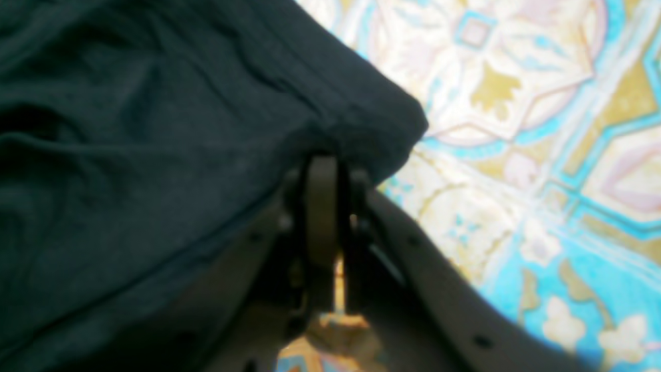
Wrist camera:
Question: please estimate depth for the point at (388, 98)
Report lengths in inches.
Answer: about 5.2 in

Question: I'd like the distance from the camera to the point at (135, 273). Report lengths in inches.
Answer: about 5.8 in

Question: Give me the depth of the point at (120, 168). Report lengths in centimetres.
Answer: about 15.1 cm

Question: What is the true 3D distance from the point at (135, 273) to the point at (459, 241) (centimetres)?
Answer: about 12.9 cm

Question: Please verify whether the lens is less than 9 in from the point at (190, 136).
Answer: yep

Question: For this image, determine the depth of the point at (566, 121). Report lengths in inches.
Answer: about 4.8 in

